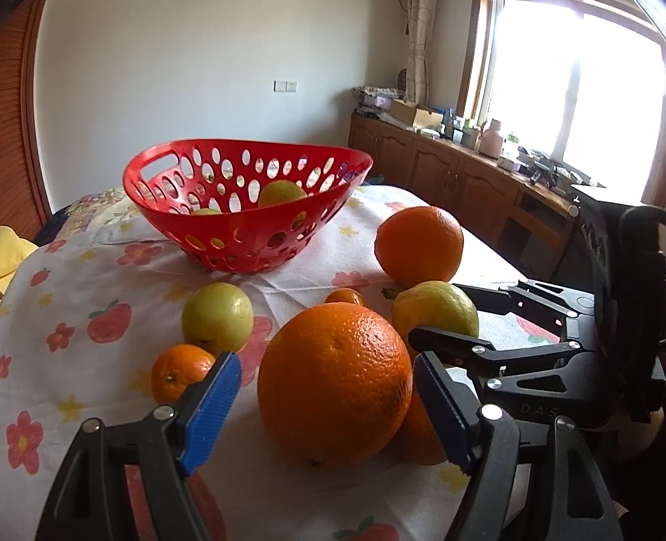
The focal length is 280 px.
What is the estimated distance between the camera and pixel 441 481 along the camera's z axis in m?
0.123

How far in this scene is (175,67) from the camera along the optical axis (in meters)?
1.256

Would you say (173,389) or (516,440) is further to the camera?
(173,389)

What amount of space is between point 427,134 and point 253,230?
5.514 ft

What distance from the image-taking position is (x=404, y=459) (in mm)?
135

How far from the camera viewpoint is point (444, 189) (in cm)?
145.7

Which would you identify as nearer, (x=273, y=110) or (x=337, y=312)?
(x=337, y=312)

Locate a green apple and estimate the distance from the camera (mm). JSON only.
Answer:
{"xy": [218, 317], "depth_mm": 159}

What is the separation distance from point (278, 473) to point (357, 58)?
2.453m

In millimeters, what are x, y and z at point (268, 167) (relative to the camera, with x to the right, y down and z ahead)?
(-85, -139, 350)

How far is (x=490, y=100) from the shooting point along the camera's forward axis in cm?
146.7

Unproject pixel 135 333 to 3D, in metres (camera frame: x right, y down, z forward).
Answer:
(-0.160, 0.049, 0.180)

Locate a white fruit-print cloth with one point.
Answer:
[81,344]

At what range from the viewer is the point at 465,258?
1.095ft

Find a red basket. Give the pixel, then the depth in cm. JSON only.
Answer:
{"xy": [250, 249], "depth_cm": 20.6}

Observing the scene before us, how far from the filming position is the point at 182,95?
1.412m

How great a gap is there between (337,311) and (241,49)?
6.852ft

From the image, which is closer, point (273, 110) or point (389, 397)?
point (389, 397)

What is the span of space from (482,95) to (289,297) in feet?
6.890

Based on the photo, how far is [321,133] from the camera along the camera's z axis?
6.813 feet
